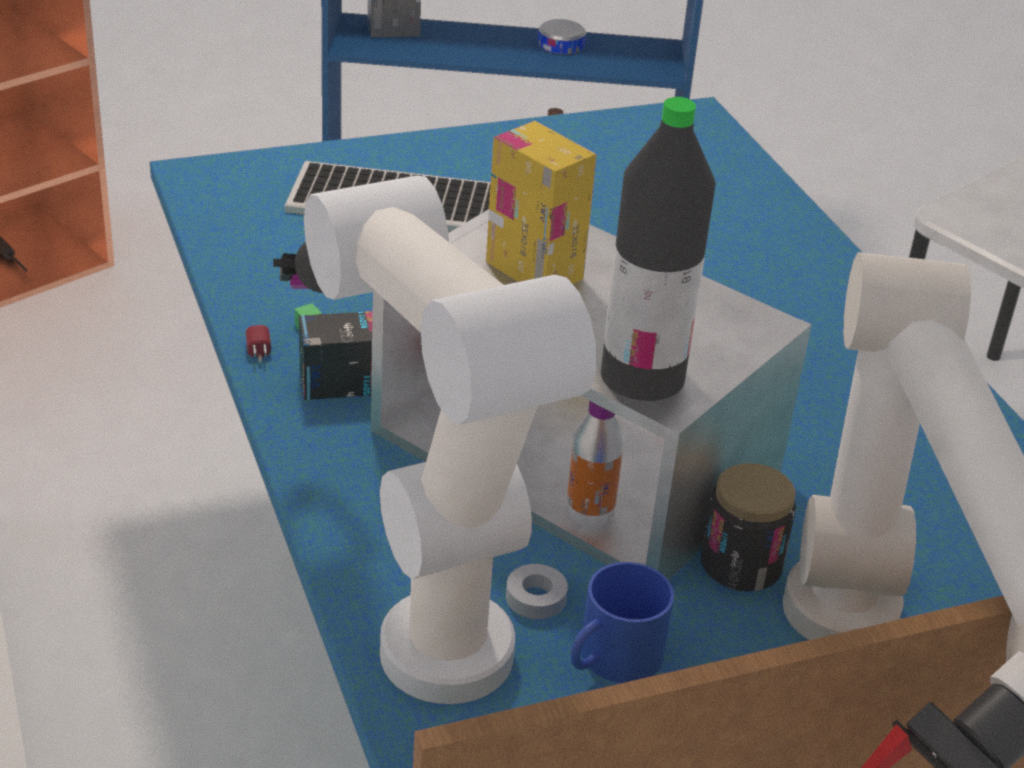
Operator: Give me the direct distance from the box @ (539, 204) to the mug @ (622, 638). Answer in m. Answer in JSON.
Robot: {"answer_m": 0.47}
Operator: Give the range difference of the spot at (214, 732) relative to the mug @ (622, 638). Answer in m. Answer in JSON.
Robot: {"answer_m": 0.77}
Operator: Is the spot at (744, 59) nearer than 3 m to the camera or not? Answer in JSON.
Robot: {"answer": false}
Operator: How long would a straight line from the spot at (738, 450) to the spot at (330, 183) be in m? Answer in JSON.
Robot: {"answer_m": 0.86}
Operator: whats closer to the camera the spot at (831, 610) or the spot at (42, 46)
Answer in JSON.
Robot: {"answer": "spot at (831, 610)"}
Operator: Which is closer to where the photo was taken from, the spot at (330, 183) or the box @ (539, 204)? Answer in JSON.
Robot: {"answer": "box @ (539, 204)"}
Operator: Check: the spot at (799, 376) nearer than 1.3 m to camera? Answer in JSON.
Robot: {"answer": false}
Operator: What distance separates the spot at (738, 450) from the camera in m? Answer in JSON.
Robot: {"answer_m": 1.80}
